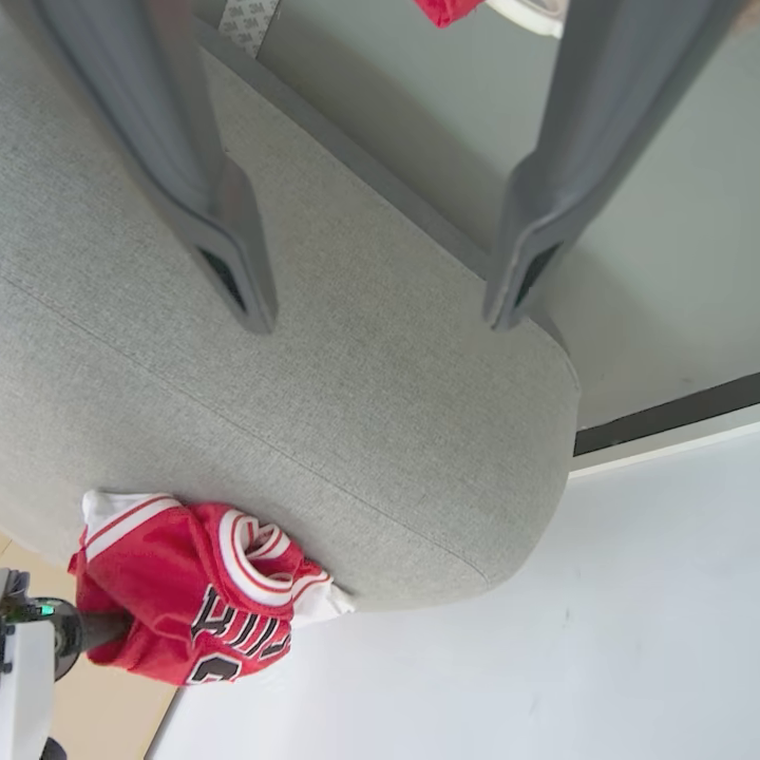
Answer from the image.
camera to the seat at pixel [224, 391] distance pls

31.8 cm.

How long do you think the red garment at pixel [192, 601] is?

19.7 cm.

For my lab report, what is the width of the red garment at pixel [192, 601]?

12.3 cm.

